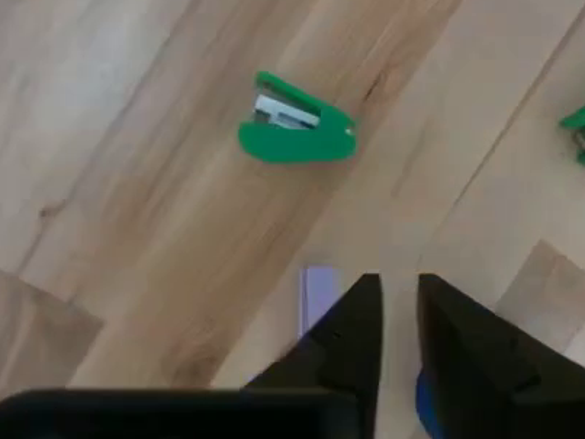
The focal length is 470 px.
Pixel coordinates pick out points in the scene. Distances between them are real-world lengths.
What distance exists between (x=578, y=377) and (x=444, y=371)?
0.03 meters

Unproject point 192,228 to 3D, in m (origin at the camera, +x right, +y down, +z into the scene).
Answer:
(-0.035, 0.003, 0.175)

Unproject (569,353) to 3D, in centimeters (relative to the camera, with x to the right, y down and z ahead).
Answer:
(12.9, 6.3, 20.4)

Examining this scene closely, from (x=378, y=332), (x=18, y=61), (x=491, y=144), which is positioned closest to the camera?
(x=378, y=332)

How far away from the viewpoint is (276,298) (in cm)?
18.4

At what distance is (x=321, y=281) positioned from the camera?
166 mm

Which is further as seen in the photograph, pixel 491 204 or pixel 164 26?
pixel 491 204

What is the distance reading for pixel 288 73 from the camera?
16.8 centimetres

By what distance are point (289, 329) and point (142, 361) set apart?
54 mm

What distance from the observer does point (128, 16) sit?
16.0cm

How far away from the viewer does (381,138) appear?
176 millimetres

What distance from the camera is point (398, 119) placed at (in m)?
0.17

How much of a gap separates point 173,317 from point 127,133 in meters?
0.07

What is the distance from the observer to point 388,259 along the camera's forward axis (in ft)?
0.61

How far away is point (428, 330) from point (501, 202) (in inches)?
4.64

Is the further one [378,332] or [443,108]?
[443,108]

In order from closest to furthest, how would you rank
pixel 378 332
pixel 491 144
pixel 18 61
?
pixel 378 332 < pixel 18 61 < pixel 491 144

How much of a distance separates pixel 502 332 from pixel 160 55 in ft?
0.46

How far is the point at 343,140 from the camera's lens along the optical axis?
0.16 meters

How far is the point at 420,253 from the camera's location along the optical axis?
187mm

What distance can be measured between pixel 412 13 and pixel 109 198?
0.416ft

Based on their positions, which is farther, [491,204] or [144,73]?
[491,204]

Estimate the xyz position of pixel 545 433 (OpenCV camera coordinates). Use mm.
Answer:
(27, 23, 47)
